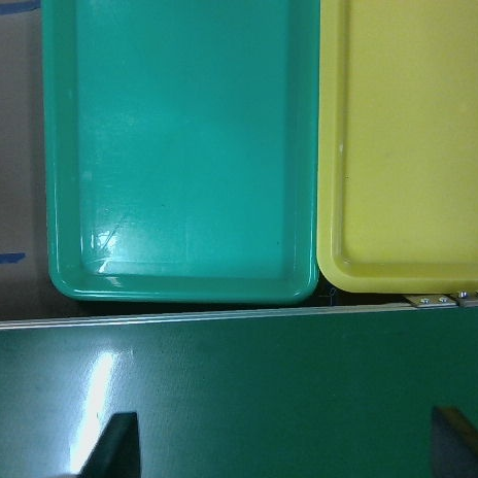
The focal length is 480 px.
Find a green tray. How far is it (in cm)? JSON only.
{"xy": [183, 155], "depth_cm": 45.6}
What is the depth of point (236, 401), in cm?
41.0
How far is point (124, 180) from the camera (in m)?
0.46
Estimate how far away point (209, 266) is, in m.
0.47
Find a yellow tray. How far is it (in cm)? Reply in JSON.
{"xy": [450, 135], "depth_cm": 43.9}
